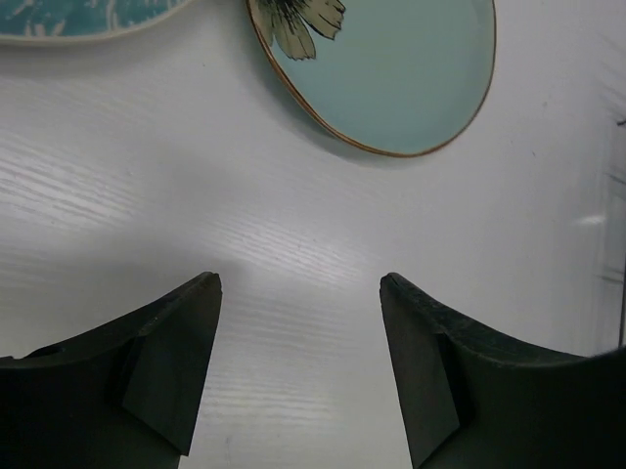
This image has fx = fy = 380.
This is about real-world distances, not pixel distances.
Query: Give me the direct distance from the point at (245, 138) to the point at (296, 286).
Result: 0.089 m
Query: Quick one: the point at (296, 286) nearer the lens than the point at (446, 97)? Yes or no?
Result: yes
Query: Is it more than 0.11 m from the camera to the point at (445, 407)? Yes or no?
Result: no
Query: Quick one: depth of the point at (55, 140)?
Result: 0.170 m
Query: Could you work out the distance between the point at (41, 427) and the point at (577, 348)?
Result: 0.435 m
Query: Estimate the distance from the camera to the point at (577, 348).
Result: 0.367 m
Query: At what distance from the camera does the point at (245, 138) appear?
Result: 0.212 m
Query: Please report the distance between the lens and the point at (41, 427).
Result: 0.056 m
